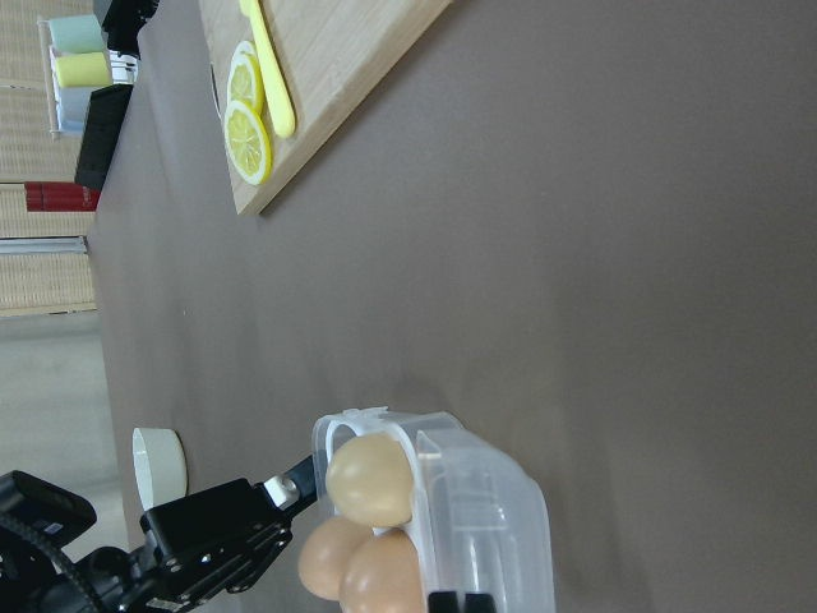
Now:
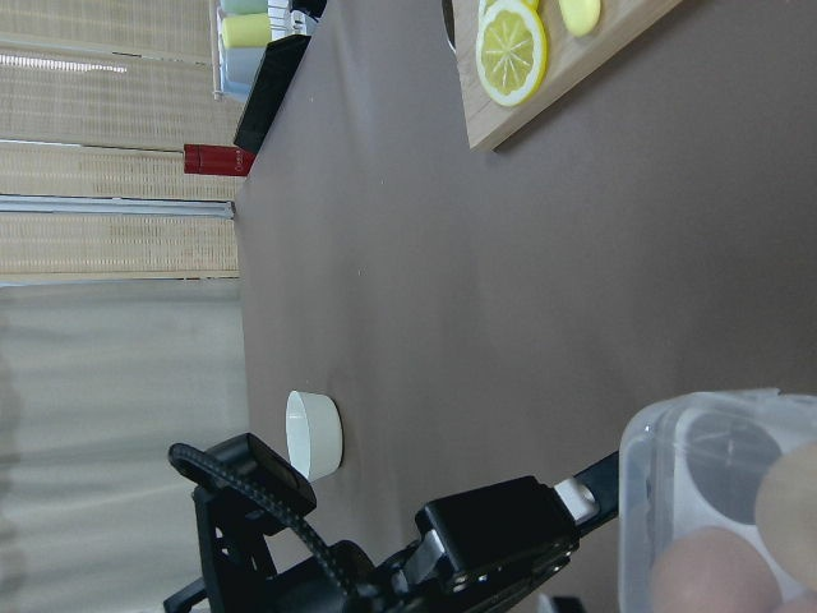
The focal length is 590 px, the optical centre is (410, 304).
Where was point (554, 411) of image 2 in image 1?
[312, 433]
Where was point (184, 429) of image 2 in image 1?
[55, 470]
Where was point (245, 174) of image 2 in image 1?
[93, 209]
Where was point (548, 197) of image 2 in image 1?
[293, 257]
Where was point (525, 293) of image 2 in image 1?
[287, 335]
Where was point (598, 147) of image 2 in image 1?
[315, 221]
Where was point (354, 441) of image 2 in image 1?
[194, 469]
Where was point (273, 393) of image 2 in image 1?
[132, 428]
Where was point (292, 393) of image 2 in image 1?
[135, 431]
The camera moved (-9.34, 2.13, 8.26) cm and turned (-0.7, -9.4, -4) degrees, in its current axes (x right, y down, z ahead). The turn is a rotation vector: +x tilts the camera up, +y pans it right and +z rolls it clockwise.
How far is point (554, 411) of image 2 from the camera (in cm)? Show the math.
In image 1: (312, 433)
Lens distortion: small
With the camera's turn undone = (312, 433) rotated by (0.7, 9.4, 4) degrees = (401, 420)
Disparity in x = 401 - 554 = -153 px
Pixels from centre = 401 - 410 = -9 px
Depth = (focal length * move right - pixels from centre * move ahead) / disparity = (590 * (-9.34) - (-9) * 8.26) / (-153) = (-5510.6 - (-74.34)) / (-153) = -5436.26 / (-153) = 35.5 cm
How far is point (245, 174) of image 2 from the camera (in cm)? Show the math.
In image 1: (93, 209)
Lens distortion: small
With the camera's turn undone = (93, 209) rotated by (0.7, 9.4, 4) degrees = (215, 191)
Disparity in x = 215 - 245 = -30 px
Pixels from centre = 215 - 410 = -195 px
Depth = (focal length * move right - pixels from centre * move ahead) / disparity = (590 * (-9.34) - (-195) * 8.26) / (-30) = (-5510.6 - (-1610.7)) / (-30) = -3899.9 / (-30) = 130.0 cm
